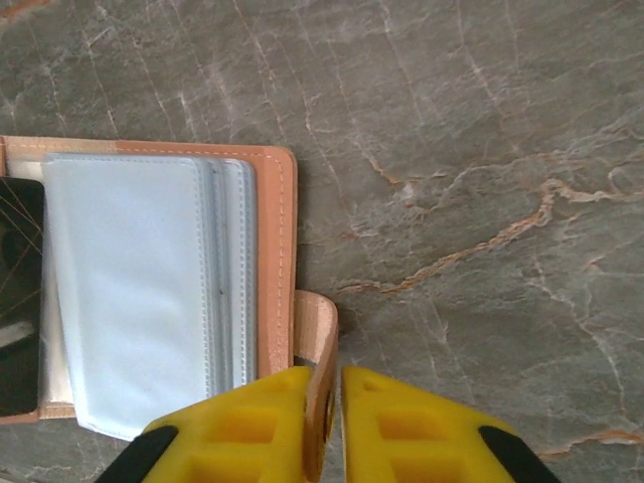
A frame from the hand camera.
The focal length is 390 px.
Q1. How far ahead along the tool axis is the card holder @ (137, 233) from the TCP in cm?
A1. 3.5

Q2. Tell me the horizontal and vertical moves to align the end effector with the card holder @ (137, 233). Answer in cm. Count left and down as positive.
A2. [5.6, -2.3]

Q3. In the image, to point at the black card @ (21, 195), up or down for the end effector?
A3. up

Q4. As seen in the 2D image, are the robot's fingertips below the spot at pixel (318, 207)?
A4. yes

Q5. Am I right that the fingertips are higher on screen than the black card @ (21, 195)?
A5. no

